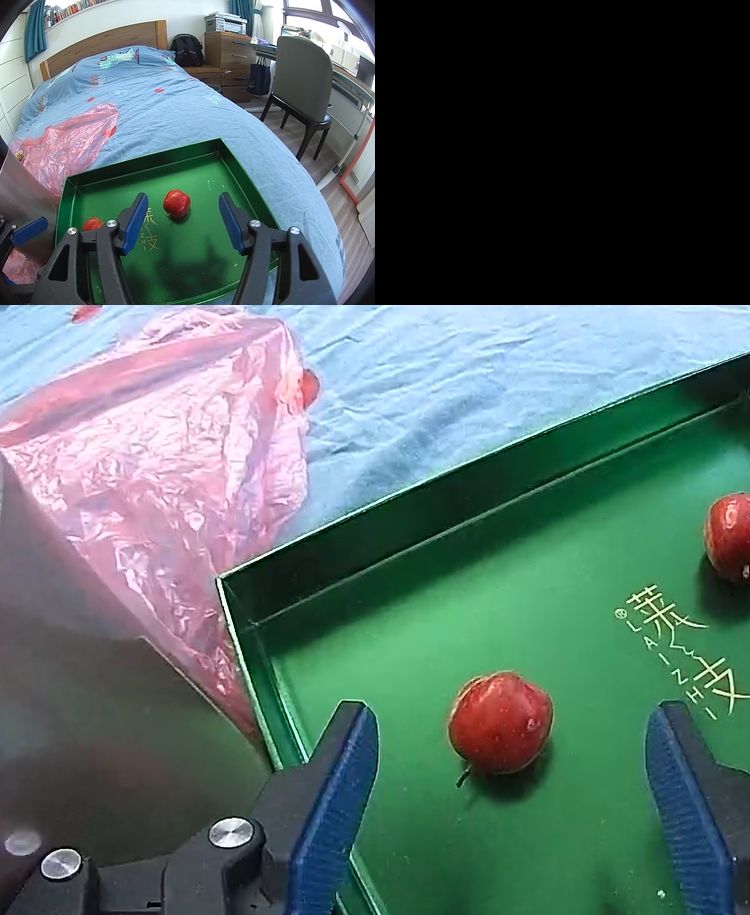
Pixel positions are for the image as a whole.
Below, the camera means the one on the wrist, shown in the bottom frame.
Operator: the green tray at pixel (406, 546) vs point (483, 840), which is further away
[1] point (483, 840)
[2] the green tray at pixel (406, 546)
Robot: 2
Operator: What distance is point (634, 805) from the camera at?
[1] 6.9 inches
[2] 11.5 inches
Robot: 1
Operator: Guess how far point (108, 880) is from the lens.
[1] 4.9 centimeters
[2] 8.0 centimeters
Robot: 2
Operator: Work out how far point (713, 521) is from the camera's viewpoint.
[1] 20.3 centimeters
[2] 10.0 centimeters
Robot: 1
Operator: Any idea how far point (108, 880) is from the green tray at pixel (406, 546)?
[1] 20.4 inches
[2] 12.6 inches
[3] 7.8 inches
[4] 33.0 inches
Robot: 3
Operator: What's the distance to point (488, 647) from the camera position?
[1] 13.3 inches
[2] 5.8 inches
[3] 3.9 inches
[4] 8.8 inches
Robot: 4
